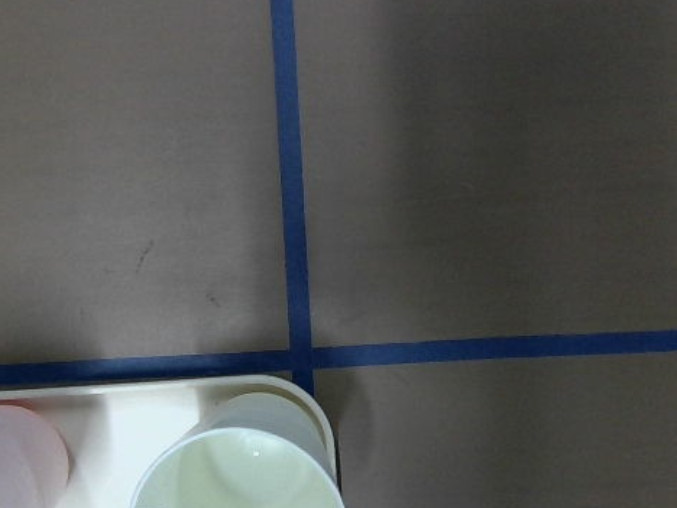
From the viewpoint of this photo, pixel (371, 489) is 0.313 meters away.
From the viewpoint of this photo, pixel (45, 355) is 0.304 meters away.
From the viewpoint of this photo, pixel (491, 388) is 0.310 meters away.
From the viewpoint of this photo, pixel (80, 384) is 0.304 meters away.
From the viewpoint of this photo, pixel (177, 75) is 0.297 meters away.
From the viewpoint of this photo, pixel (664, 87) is 0.303 meters away.
